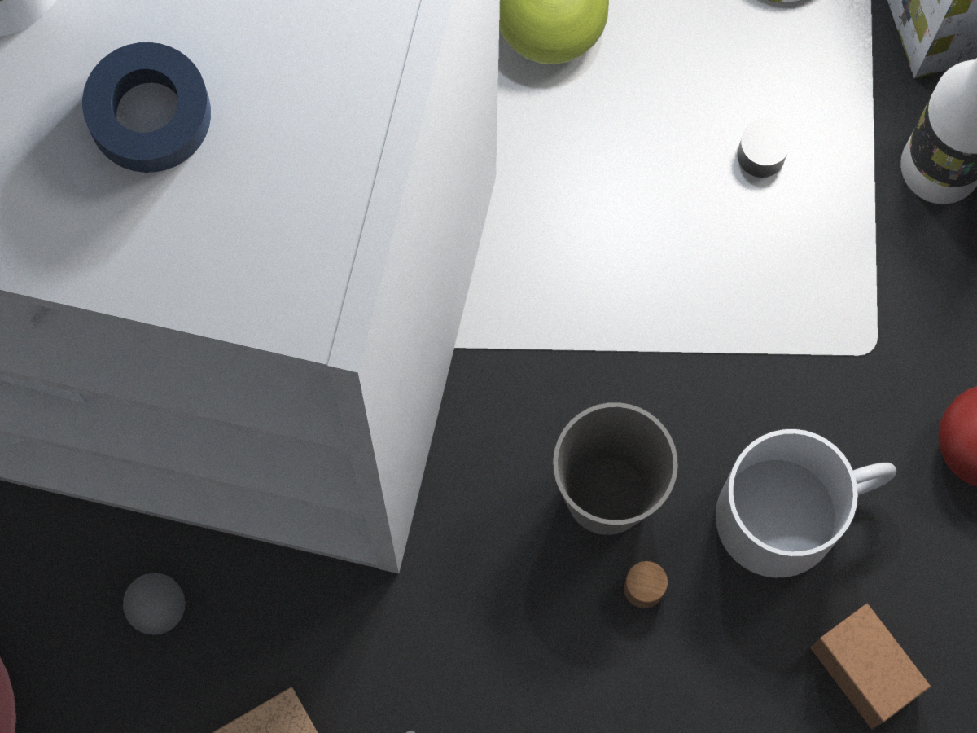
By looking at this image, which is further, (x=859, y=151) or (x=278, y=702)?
(x=859, y=151)

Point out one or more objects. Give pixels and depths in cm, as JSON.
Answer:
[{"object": "mug", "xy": [790, 502], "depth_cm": 175.5}]

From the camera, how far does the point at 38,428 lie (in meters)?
1.552

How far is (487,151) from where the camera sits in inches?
65.54

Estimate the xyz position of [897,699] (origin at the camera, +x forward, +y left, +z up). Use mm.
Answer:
(1673, -278, -226)

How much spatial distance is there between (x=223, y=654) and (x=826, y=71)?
2.022 feet

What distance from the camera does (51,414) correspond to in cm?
155.4

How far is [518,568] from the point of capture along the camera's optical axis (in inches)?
68.78

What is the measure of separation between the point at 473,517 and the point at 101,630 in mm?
274

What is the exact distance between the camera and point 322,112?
1.187 metres

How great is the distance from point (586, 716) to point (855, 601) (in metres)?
0.207

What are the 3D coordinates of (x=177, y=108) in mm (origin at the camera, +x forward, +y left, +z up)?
(1167, 147, 122)

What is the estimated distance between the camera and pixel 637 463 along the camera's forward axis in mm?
1744

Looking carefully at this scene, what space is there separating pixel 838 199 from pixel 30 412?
62.2 centimetres

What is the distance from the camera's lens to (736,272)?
70.77 inches

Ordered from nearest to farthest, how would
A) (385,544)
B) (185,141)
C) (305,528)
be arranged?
(185,141) → (385,544) → (305,528)

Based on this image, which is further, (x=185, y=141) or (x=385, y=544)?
(x=385, y=544)

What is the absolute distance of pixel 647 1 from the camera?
72.73 inches
